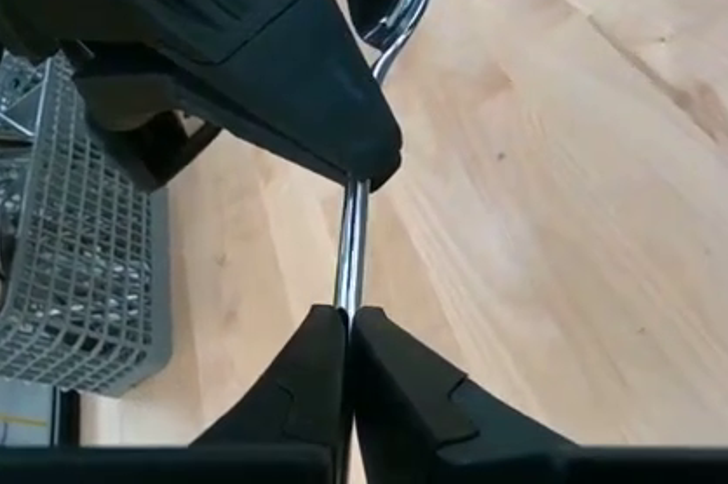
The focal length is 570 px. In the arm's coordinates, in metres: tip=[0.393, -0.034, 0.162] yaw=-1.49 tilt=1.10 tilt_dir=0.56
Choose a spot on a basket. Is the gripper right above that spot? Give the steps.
Basket: pixel (77, 338)
Going straight down, the gripper lands at: (630, 458)
Offset right in the picture ≈ -0.306 m
Offset up in the picture ≈ 0.106 m
Picture right, in the arm's axes = (cos(yaw), sin(yaw)) = (cos(-1.49), sin(-1.49)) = (0.081, -0.997)
Picture up, in the arm's axes = (-sin(yaw), cos(yaw)) = (0.997, 0.081)
Move = offset right * picture right + offset up * picture up = -0.306 * (0.081, -0.997) + 0.106 * (0.997, 0.081) = (0.081, 0.314) m
New position = tip + move = (0.393, -0.034) + (0.081, 0.314) = (0.474, 0.280) m
Distance to move = sqrt(0.081^2 + 0.314^2) = 0.324 m
Lined up (within 0.02 m)? 0.324 >= 0.02, so no
